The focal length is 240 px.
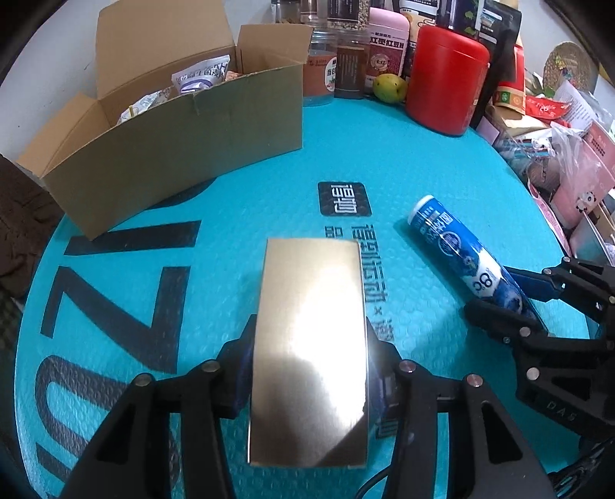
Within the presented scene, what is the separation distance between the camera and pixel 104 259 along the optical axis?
5.60 inches

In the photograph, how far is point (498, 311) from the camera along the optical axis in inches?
3.77

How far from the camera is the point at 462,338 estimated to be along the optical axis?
0.118 metres

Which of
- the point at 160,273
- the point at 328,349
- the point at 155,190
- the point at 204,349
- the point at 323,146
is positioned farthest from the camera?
the point at 323,146

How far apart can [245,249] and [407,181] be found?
14.9cm

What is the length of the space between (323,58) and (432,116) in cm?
15.9

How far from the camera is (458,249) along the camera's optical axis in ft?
0.401

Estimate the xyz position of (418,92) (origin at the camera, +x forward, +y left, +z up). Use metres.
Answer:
(0.226, -0.148, 0.222)

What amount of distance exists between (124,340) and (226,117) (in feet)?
0.557

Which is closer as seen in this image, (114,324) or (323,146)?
(114,324)

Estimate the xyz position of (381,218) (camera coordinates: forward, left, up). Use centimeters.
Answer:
(16.4, -5.4, 3.1)

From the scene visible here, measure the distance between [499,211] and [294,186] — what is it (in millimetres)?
204

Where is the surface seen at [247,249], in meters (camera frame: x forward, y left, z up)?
(0.149, 0.038, 0.007)

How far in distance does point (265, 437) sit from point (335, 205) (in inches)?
5.94

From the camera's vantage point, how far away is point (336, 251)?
0.333ft

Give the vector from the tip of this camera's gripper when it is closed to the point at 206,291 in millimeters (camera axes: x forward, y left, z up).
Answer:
(2, 61, 16)

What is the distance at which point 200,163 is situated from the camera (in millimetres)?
166

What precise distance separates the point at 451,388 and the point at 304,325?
5.9 cm

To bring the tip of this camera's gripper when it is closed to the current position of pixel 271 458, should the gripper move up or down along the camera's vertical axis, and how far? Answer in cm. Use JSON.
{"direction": "down", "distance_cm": 3.3}

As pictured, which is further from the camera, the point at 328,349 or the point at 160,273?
the point at 160,273

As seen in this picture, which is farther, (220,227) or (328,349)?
(220,227)

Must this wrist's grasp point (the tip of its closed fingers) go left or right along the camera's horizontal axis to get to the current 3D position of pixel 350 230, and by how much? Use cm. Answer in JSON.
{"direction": "right", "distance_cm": 3.0}

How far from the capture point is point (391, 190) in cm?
18.1

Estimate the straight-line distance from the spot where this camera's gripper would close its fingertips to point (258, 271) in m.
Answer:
0.042

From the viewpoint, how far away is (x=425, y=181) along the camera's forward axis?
0.191 m

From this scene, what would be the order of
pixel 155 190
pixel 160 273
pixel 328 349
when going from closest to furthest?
pixel 328 349
pixel 160 273
pixel 155 190

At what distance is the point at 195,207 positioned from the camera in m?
0.168
